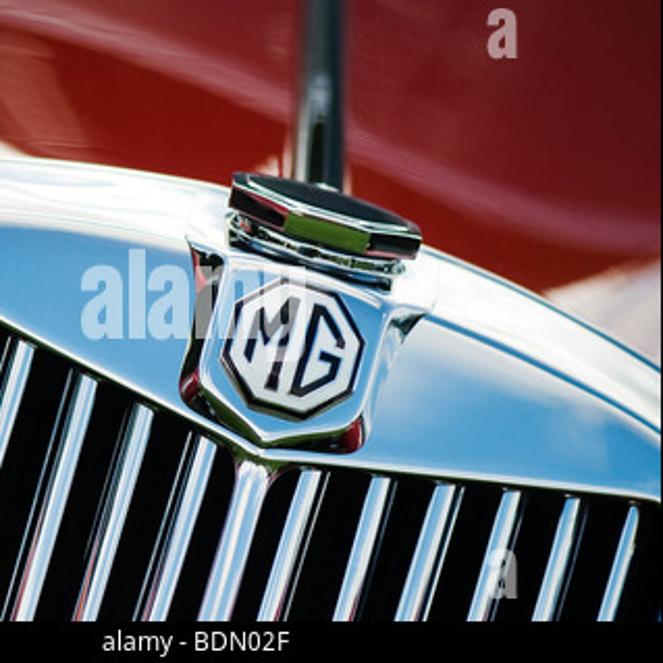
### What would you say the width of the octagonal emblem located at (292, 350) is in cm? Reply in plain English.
I'd put it at 6.1 centimeters.

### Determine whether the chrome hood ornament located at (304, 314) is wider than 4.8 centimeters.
yes

